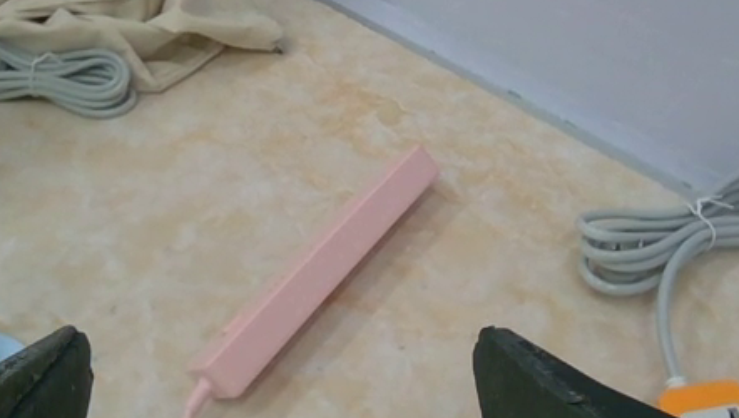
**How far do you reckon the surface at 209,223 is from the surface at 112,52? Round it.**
0.20 m.

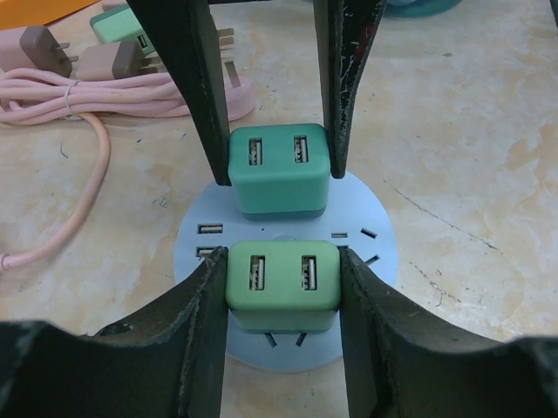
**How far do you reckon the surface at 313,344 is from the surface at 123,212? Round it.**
0.15 m.

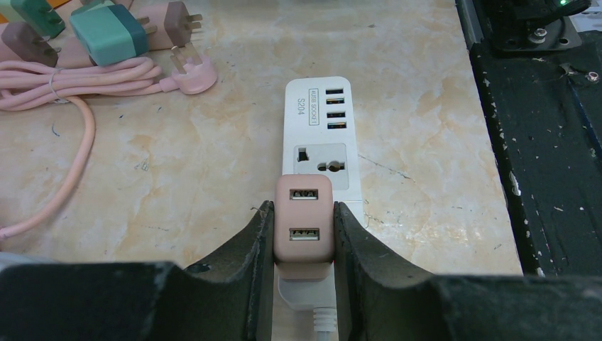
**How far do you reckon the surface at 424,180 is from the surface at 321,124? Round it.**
0.08 m.

